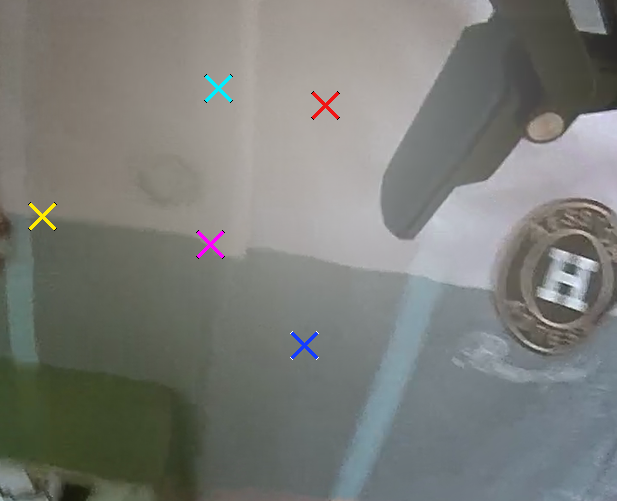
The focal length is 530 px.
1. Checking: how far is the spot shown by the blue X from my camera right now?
roughly 25.1 cm
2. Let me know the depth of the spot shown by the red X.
roughly 20.7 cm
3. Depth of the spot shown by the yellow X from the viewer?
roughly 21.4 cm
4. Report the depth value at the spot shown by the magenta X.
roughly 22.6 cm
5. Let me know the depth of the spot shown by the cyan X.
roughly 20.0 cm
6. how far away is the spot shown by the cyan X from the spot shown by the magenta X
roughly 6.8 cm
